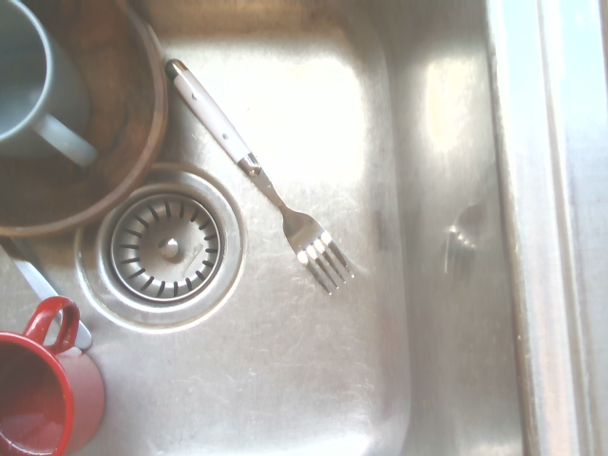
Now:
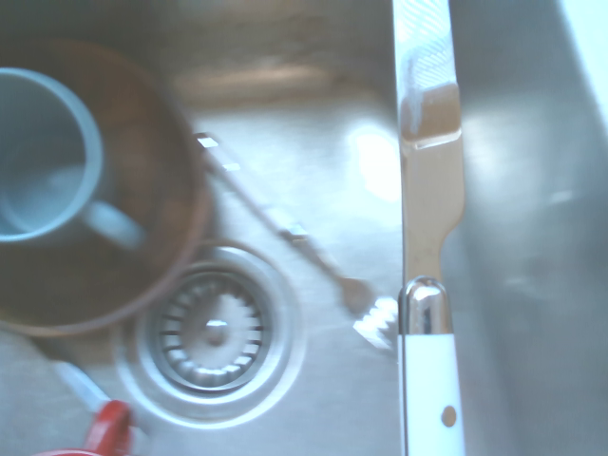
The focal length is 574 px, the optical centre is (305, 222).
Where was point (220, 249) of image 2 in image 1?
[184, 174]
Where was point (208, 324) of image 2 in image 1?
[164, 242]
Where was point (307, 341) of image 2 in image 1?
[250, 267]
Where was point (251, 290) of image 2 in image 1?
[206, 214]
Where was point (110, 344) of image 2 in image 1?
[73, 250]
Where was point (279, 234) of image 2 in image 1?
[237, 164]
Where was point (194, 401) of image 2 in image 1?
[140, 308]
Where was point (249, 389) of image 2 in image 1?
[189, 302]
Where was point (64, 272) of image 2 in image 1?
[33, 178]
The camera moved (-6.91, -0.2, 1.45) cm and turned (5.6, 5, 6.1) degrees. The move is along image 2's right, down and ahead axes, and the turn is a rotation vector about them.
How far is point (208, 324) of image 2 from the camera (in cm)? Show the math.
Match in image 1: (164, 242)
Lens distortion: small
With the camera's turn undone = (164, 242) rotated by (-5.6, -5, -6.1) degrees = (114, 318)
Parallax in x = 114 − 208 = -94 px
Pixels from centre = 114 − 305 = -191 px
Depth = (focal length × move right − pixels from centre × move ahead) ÷ parallax = (574 × (-6.91) − (-191) × 1.45) ÷ (-94) = (-3966.34 − (-276.95)) ÷ (-94) = -3689.39 ÷ (-94) = 39.2 cm
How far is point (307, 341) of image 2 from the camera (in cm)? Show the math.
Match in image 1: (250, 267)
Lens distortion: small
With the camera's turn undone = (250, 267) rotated by (-5.6, -5, -6.1) degrees = (206, 333)
Parallax in x = 206 − 307 = -101 px
Pixels from centre = 206 − 305 = -99 px
Depth = (focal length × move right − pixels from centre × move ahead) ÷ parallax = (574 × (-6.91) − (-99) × 1.45) ÷ (-101) = (-3966.34 − (-143.55)) ÷ (-101) = -3822.79 ÷ (-101) = 37.8 cm
